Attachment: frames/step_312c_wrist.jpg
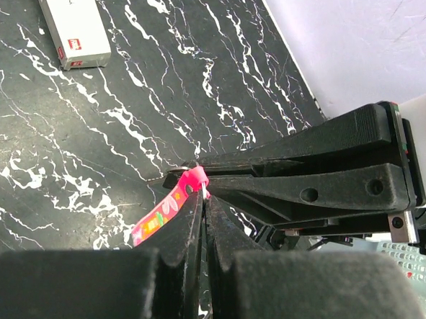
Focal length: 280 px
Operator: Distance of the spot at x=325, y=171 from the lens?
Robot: 178 millimetres
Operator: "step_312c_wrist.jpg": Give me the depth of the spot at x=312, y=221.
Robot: 188 millimetres
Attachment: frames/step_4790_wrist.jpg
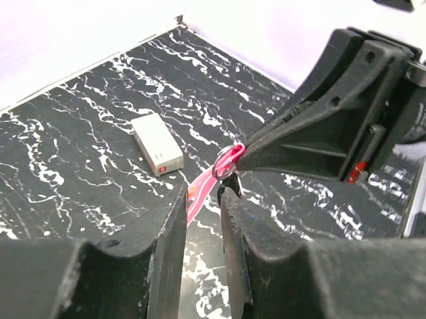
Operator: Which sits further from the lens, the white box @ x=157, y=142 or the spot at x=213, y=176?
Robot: The white box @ x=157, y=142
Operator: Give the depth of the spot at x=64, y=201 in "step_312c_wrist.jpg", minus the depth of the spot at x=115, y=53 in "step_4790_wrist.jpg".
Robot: -350 millimetres
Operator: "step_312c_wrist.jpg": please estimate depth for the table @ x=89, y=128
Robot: 349 millimetres
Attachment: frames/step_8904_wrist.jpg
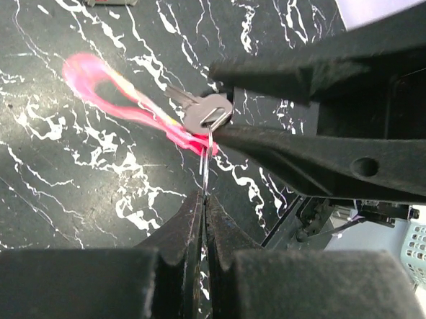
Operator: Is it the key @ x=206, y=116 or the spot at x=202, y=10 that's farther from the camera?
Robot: The spot at x=202, y=10
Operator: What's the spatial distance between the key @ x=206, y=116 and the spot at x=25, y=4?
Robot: 244 millimetres
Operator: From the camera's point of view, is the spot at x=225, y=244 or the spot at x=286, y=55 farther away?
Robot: The spot at x=286, y=55
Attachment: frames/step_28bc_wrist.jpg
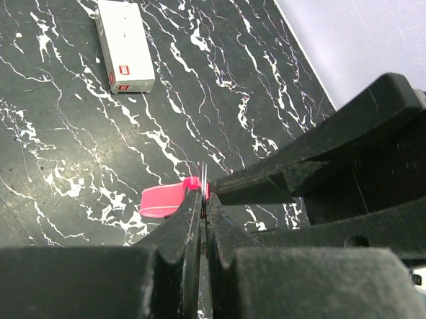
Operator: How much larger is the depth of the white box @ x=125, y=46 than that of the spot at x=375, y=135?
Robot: 223 millimetres
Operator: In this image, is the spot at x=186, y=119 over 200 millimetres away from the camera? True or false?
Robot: True
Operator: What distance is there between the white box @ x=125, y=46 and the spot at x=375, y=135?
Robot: 322 millimetres
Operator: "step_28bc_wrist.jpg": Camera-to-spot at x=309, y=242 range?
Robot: 130 millimetres
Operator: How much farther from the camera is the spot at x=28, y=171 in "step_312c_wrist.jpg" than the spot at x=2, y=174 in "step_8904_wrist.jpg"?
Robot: 52 millimetres
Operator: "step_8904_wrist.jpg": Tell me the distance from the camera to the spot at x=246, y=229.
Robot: 429 millimetres
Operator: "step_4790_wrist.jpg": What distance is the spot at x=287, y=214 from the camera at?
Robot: 499 millimetres
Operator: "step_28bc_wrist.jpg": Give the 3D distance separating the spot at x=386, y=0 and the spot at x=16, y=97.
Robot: 607 millimetres
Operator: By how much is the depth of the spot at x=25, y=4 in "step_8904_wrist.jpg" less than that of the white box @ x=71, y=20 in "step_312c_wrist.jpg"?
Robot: 53 millimetres
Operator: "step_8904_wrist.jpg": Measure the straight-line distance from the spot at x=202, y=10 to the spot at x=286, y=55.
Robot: 276 millimetres
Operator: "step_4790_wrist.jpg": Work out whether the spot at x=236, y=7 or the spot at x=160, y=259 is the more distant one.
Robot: The spot at x=236, y=7
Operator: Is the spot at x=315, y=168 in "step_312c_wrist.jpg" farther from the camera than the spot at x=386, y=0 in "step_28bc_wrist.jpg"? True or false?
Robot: False
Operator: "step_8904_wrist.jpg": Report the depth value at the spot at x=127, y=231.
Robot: 324 millimetres
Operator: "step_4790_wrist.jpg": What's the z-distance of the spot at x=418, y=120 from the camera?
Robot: 201 millimetres
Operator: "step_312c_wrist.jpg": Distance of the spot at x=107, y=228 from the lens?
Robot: 355 millimetres
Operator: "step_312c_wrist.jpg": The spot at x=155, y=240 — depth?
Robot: 81 millimetres
